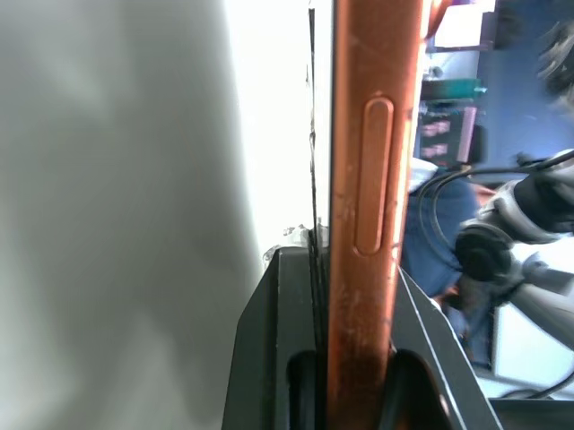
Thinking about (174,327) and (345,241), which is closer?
(345,241)

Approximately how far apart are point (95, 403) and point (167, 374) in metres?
0.02

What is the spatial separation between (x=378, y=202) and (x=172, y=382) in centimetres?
7.1

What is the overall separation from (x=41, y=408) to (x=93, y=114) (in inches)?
2.22

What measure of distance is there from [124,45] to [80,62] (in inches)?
0.42

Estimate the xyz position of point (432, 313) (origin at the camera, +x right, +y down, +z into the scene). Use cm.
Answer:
(2.8, 1.9, 6.9)

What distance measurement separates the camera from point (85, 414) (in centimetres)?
7.2

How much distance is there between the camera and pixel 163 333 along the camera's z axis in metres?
0.09

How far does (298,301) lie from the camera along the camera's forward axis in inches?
2.66

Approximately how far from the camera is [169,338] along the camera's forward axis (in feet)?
0.29

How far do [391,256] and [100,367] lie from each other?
0.06 m

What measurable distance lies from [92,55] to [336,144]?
2.00 inches

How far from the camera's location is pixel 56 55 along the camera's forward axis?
0.202 feet

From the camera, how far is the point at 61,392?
68 millimetres

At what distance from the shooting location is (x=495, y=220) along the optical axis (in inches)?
14.21

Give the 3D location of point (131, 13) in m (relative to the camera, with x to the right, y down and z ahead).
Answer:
(-0.032, -0.042, 0.072)

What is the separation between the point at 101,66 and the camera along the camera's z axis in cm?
6.9

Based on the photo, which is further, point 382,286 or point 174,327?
point 174,327

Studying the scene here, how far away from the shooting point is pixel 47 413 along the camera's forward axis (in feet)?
0.22

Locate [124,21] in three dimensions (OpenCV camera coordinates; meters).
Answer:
(-0.033, -0.040, 0.071)
